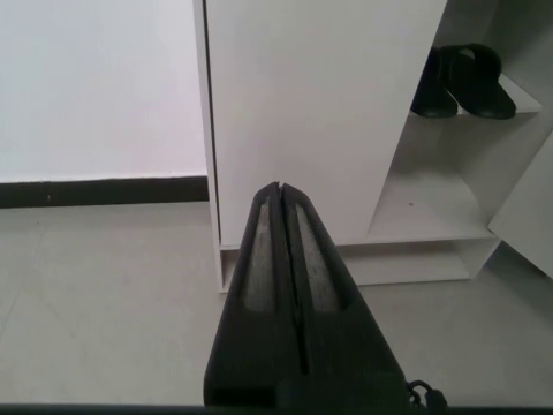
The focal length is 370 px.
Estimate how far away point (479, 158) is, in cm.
73.6
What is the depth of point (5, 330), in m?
0.705
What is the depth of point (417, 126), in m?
0.837
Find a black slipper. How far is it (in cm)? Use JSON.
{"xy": [470, 73], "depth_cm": 61.7}
